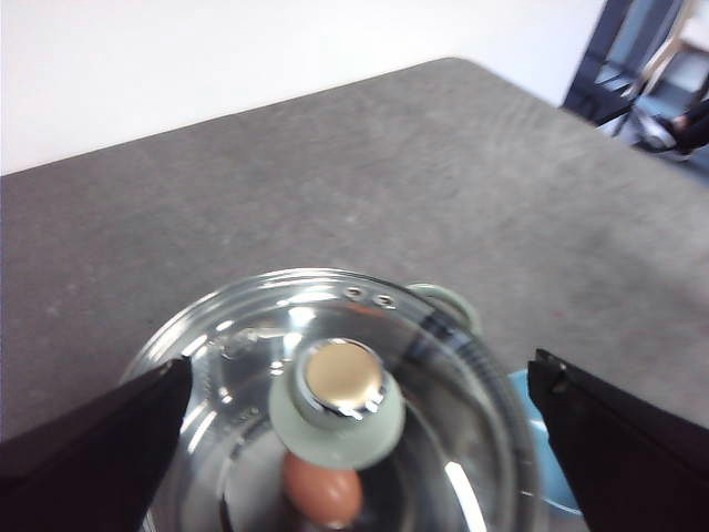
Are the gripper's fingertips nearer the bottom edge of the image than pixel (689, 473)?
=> No
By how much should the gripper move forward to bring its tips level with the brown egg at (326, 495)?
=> Roughly 13.5 cm
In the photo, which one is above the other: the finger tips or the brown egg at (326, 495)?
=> The finger tips
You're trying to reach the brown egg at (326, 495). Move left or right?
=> Left
